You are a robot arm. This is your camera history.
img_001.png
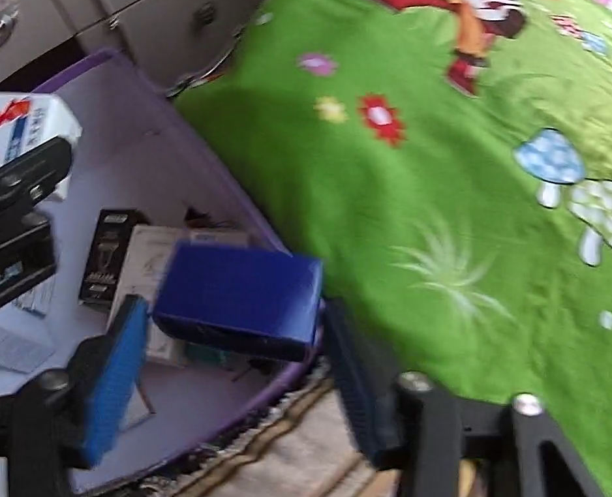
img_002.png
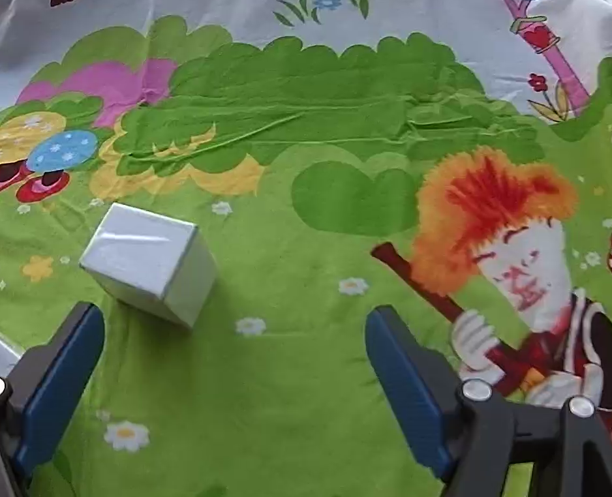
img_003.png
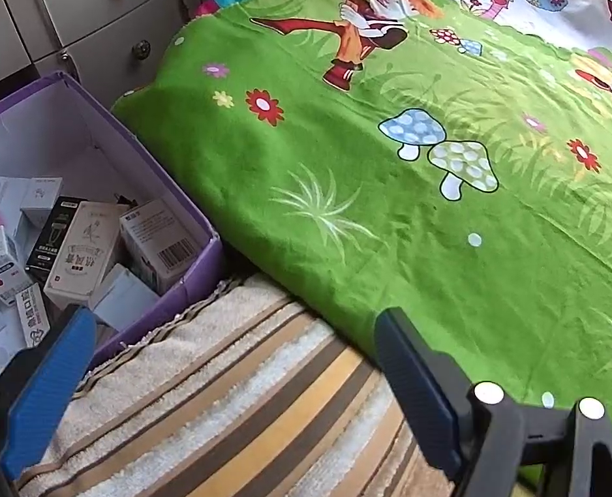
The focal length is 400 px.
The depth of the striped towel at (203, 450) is 125 millimetres.
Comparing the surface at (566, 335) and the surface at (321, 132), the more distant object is the surface at (321, 132).
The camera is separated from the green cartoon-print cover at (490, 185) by 268 millimetres.
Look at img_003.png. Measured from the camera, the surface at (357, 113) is 302 millimetres away.
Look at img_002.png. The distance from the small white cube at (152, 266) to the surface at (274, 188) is 91 millimetres.
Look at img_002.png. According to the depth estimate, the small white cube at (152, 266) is 144 millimetres from the camera.
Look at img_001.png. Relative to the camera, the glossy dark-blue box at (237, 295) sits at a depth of 110 millimetres.
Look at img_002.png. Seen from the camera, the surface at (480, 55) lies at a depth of 258 millimetres.
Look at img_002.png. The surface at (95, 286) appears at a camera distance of 182 millimetres.
